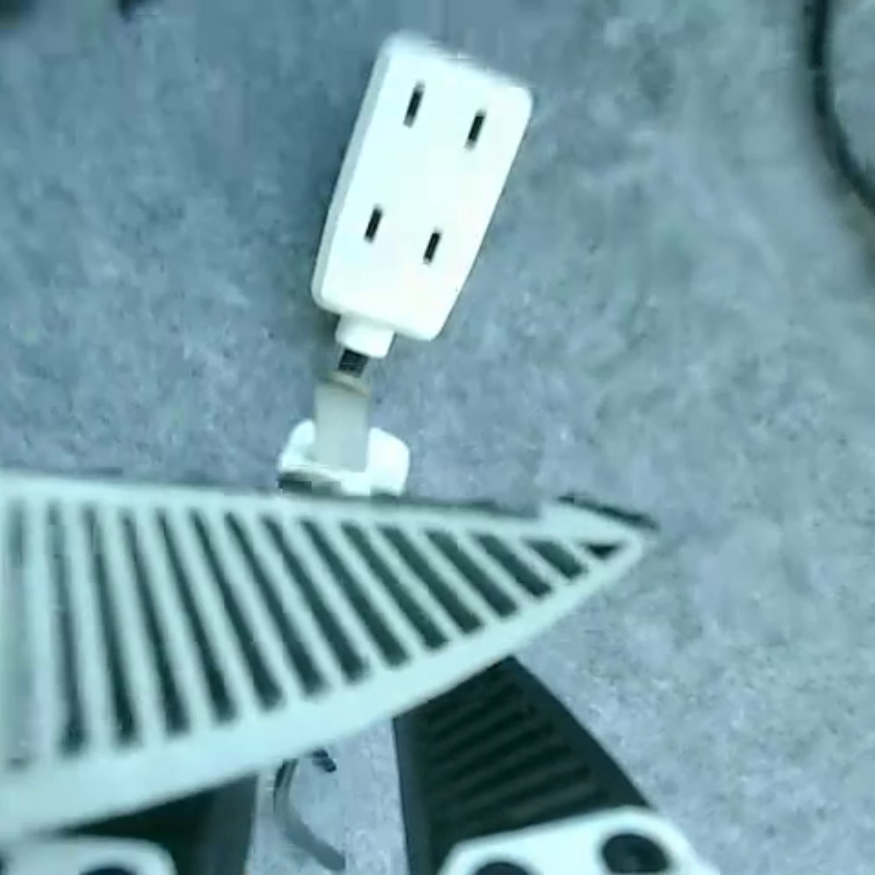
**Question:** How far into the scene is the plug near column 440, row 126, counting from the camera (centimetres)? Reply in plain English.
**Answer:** The distance from the camera to the plug near column 440, row 126 is 14.6 cm.

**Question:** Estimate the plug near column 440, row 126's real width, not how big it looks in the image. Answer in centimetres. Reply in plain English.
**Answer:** The real-world width of the plug near column 440, row 126 is close to 2.8 cm.

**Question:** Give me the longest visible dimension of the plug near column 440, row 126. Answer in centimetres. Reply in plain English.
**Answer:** The length of the plug near column 440, row 126 is about 5.7 cm.

